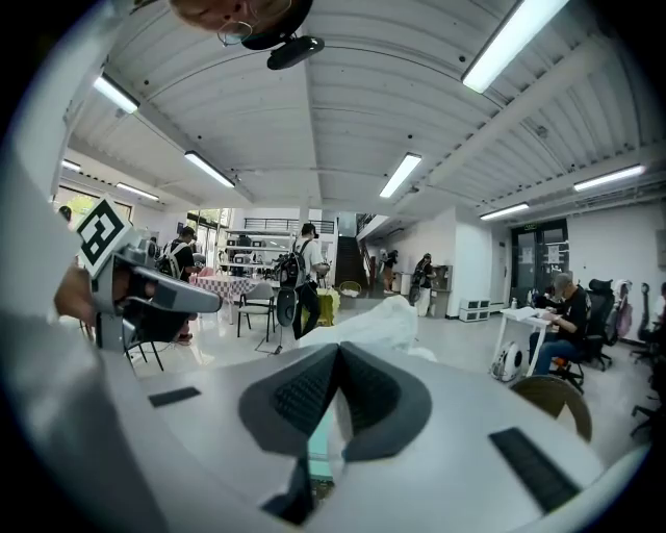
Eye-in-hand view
<question>Depth to the surface at [408, 126], please.</question>
<answer>It's about 1.47 meters away.</answer>
<question>Check whether the surface at [466, 213] lies at a greater depth than the white wrapping at pixel [381, 321]. Answer yes or no.</question>
<answer>yes</answer>
<question>Is the surface at [326, 198] or the surface at [232, 344] the nearer one?</question>
<answer>Should be the surface at [232, 344].</answer>
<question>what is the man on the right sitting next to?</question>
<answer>a small white table</answer>
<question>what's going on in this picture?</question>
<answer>a fisheye view past a gripper's closed dark jaws shows a bright, white-walled room where several people are standing or sitting around with chairs, tables and shelves.</answer>
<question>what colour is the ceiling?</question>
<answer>the ceiling is white.</answer>
